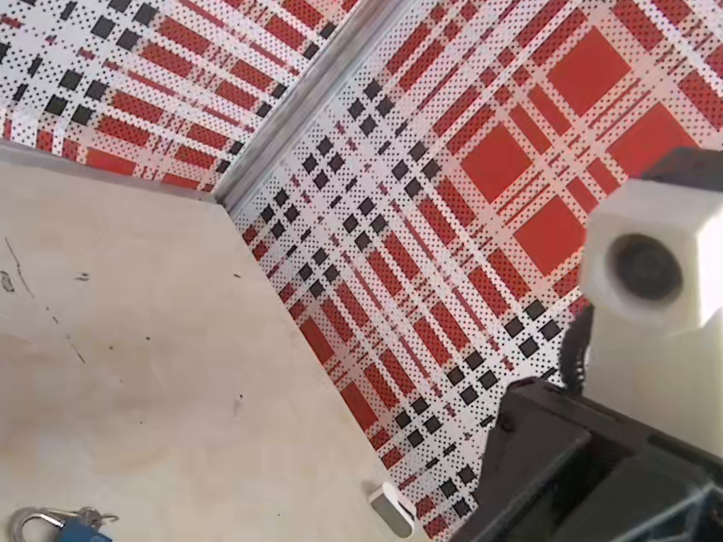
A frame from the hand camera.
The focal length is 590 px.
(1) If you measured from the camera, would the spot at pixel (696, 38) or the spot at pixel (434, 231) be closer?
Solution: the spot at pixel (696, 38)
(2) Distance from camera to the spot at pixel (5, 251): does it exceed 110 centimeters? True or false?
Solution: false
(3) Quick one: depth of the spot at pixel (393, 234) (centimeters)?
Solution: 83.6 centimeters
